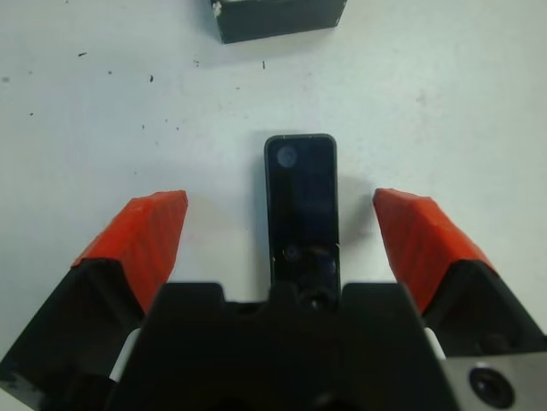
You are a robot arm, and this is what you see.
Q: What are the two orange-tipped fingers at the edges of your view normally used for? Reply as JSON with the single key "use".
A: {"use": "gripping objects"}
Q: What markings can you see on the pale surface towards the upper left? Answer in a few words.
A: Small scattered dark specks
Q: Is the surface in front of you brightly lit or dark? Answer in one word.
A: Bright
Q: Could you estimate how far point x=20, y=37 is from the camera (inches)?
A: 4.7 inches
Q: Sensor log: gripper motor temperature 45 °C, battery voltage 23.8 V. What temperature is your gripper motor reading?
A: My gripper motor is reading 45 °C.
Q: how far away is the counter at x=91, y=105 from the camera in this shot
Answer in inches.
A: 4.9 inches
